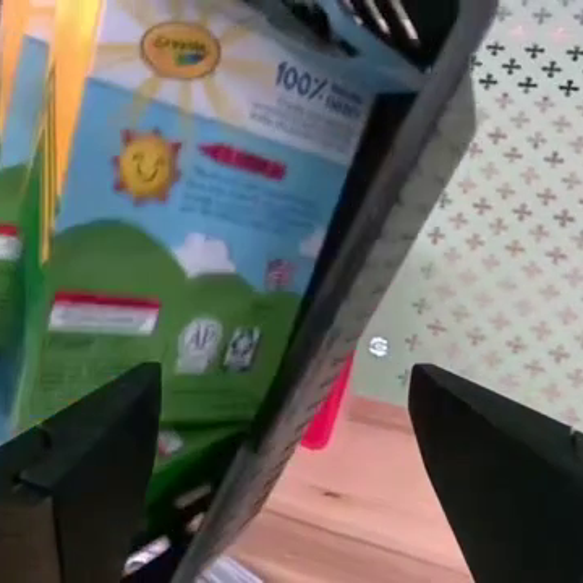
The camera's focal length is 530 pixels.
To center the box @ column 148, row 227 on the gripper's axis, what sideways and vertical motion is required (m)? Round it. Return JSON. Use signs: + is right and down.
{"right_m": -0.03, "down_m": -0.03}
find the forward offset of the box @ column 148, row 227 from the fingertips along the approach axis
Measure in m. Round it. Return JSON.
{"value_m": 0.01}
